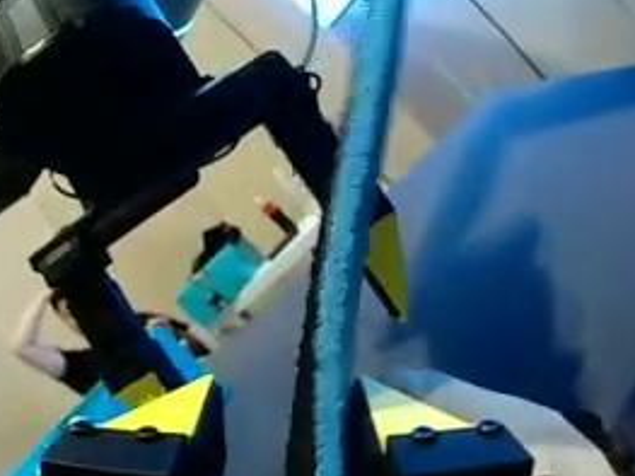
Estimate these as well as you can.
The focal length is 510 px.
<question>Point (580,196) closer than point (232,54)? Reply YES or NO.</question>
<answer>YES.</answer>
<question>Tell which is farther away: point (609,71) or point (211,44).</question>
<answer>Point (211,44).</answer>
<question>Is point (566,233) more remote from the camera than point (1,54)? Reply YES or NO.</question>
<answer>YES.</answer>
<question>Q: distance between point (580,196) and point (232,54)? Report lengths in mm. A rough figure will do.</question>
<answer>2029 mm.</answer>
